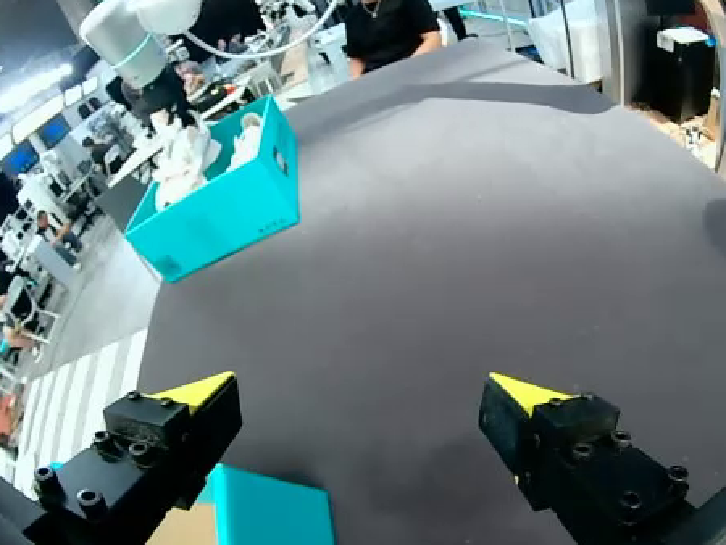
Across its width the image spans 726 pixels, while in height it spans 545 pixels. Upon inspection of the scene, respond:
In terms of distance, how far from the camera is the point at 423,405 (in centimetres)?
30.0

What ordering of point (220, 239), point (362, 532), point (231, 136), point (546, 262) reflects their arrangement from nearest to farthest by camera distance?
point (362, 532) → point (546, 262) → point (220, 239) → point (231, 136)

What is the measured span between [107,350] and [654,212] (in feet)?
9.38

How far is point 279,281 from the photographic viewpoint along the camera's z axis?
1.588ft

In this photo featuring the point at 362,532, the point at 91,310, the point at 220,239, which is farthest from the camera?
the point at 91,310

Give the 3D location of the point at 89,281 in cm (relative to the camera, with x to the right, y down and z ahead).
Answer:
(-304.5, 15.8, 291.3)

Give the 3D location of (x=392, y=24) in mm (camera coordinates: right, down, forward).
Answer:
(138, -1122, 1253)

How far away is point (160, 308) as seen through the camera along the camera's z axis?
559 mm

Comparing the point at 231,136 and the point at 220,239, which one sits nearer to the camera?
the point at 220,239

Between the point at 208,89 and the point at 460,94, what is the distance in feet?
6.67

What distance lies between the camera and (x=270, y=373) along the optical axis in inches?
15.18

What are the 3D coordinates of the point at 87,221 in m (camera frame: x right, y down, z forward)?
(-4.623, -0.762, 4.317)

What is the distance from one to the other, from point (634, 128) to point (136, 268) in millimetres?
3260

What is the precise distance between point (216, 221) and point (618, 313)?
0.57m

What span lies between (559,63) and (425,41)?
1.10 meters

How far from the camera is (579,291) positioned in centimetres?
30.2

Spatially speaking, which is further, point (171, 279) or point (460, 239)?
point (171, 279)

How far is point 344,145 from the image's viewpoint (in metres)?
0.68

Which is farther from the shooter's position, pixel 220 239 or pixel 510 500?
pixel 220 239

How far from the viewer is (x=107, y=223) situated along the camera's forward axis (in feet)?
12.88

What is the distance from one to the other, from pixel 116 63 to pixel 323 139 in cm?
48.8

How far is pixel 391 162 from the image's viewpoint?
574 millimetres

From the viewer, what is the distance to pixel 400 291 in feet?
1.29
